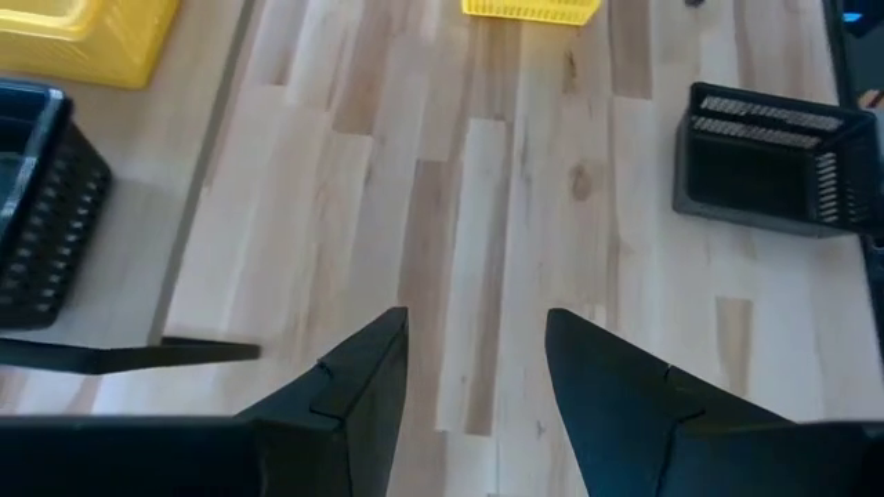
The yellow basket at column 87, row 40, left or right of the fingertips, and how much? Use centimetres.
19 left

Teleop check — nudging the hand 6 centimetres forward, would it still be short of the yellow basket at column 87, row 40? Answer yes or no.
yes

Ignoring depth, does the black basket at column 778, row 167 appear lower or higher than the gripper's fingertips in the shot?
higher

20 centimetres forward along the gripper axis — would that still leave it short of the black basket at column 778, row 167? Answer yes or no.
yes

